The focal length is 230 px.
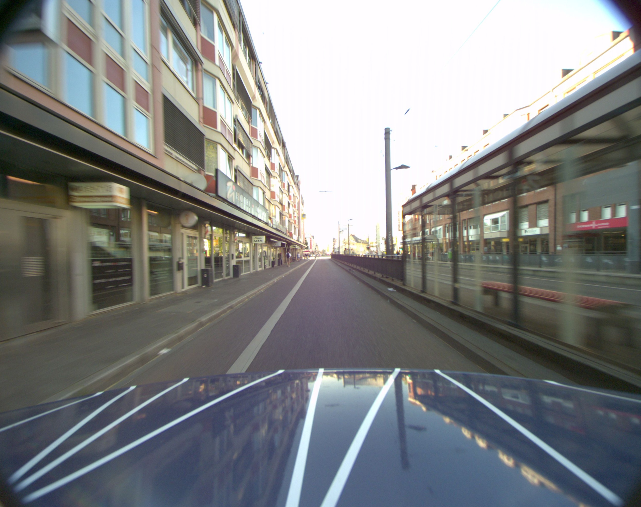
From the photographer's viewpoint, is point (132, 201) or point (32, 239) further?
point (132, 201)

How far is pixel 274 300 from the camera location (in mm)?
8160

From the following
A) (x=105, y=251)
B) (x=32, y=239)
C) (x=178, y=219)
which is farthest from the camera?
(x=178, y=219)

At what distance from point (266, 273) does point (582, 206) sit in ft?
54.4

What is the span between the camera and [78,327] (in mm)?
4722

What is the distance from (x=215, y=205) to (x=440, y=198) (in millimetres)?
7536

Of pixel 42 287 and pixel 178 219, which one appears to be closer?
pixel 42 287

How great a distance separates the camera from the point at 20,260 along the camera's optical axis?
3824 mm

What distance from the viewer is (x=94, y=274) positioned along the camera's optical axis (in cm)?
512

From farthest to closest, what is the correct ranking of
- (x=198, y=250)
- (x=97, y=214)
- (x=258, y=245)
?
(x=258, y=245), (x=198, y=250), (x=97, y=214)

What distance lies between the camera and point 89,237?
506 cm

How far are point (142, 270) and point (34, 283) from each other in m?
2.31

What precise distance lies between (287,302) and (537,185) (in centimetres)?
688

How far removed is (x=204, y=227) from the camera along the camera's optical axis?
31.4 ft

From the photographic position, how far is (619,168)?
10.0 ft

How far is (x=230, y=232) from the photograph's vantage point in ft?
41.8

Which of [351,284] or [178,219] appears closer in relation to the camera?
[178,219]

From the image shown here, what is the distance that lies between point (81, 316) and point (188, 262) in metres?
4.20

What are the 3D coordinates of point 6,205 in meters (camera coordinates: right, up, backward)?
(-5.51, 0.88, -3.94)

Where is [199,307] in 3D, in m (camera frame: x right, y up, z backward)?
(-3.59, -1.51, -6.58)

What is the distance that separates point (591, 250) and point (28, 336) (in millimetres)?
40124

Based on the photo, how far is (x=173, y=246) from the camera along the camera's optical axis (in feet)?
25.7

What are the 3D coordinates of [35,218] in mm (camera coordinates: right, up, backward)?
(-5120, 675, -4025)
